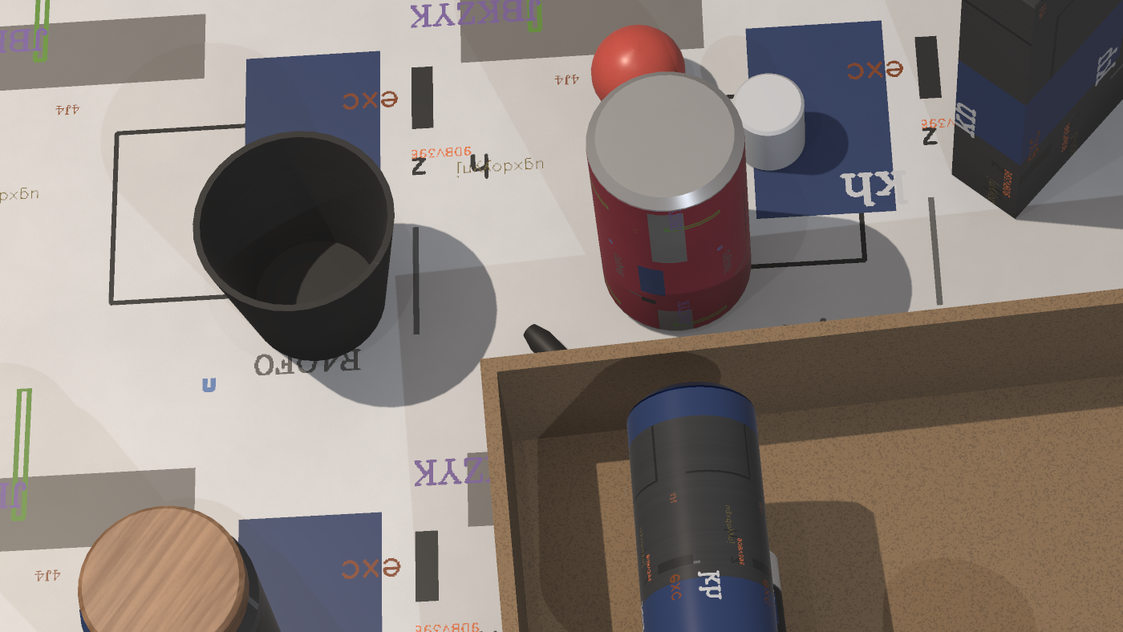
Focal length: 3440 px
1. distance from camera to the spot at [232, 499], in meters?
1.50 m
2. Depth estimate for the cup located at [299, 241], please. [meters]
1.55 m
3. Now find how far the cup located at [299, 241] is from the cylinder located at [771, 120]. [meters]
0.22 m
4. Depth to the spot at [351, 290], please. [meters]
1.46 m
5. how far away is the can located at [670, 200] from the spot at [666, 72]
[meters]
0.06 m
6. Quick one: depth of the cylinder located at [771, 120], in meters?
1.53 m
